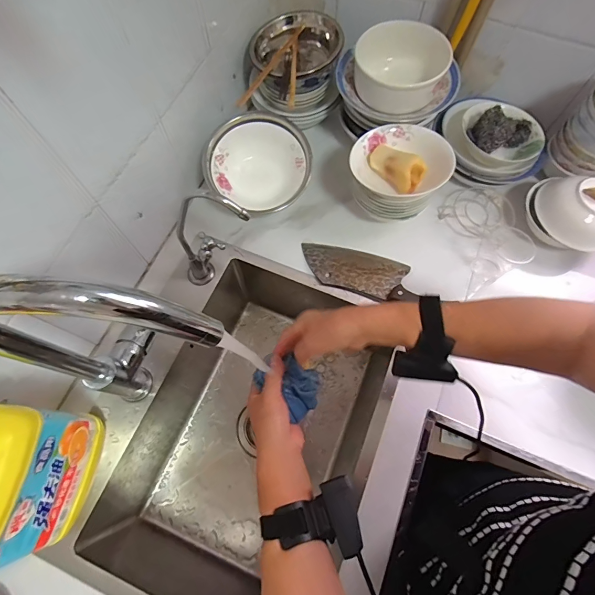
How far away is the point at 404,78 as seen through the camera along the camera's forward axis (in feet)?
2.027

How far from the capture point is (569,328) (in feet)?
0.991

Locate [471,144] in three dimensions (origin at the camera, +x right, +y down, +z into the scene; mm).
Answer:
(300, -264, 609)

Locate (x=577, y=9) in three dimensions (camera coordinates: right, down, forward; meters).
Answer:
(0.434, -0.446, 0.549)

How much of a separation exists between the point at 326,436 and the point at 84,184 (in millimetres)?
575

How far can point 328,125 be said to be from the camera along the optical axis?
0.708 metres

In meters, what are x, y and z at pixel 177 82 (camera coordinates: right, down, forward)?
(-0.171, -0.307, 0.504)

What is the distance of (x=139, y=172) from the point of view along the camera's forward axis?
49.0 cm

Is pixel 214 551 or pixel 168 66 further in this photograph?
pixel 214 551

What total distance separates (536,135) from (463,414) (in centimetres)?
50.4

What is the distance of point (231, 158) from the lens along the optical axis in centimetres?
61.0

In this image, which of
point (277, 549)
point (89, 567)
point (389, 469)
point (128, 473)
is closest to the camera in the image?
point (277, 549)

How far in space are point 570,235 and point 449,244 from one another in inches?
6.96

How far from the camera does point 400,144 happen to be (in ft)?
1.913

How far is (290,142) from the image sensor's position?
1.957 ft

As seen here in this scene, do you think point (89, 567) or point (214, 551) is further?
point (214, 551)

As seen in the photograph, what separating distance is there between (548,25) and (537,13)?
33mm

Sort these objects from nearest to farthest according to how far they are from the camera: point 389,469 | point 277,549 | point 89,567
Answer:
point 277,549 → point 89,567 → point 389,469

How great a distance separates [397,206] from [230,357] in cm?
43.5

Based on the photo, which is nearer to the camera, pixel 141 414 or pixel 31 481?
pixel 31 481

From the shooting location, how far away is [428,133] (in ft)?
1.823

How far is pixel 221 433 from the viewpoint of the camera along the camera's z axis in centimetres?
70.1

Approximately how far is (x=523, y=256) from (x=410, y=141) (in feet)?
0.908
